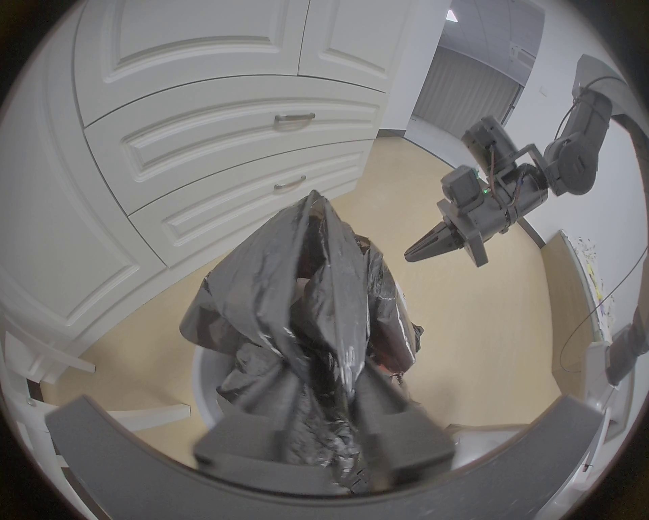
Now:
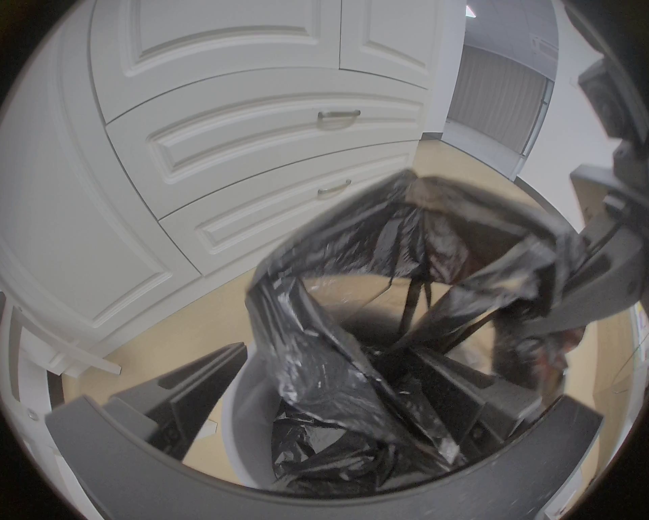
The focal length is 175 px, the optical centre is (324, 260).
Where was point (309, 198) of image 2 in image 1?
[266, 193]
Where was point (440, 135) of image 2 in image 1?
[403, 132]
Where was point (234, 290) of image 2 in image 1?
[196, 280]
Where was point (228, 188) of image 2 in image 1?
[191, 185]
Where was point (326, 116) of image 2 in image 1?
[282, 119]
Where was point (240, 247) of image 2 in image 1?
[203, 239]
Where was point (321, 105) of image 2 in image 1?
[279, 108]
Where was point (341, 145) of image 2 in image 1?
[297, 145]
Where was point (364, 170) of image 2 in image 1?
[319, 167]
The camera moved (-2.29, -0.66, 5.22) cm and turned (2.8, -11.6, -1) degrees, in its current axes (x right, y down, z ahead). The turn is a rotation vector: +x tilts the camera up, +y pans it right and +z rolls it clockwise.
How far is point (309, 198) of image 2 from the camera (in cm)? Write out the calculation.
In image 1: (266, 193)
Lens distortion: small
Corrected for the turn = (266, 193) rotated by (-2.8, 11.6, 1) degrees = (305, 205)
Shift in y = 205 − 198 = 7 px, too small to triangulate
Depth by eye ≈ 44.0 cm
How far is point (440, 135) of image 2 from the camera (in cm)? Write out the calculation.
In image 1: (403, 132)
Lens distortion: too large to triangulate
Depth by eye ≈ 151.7 cm
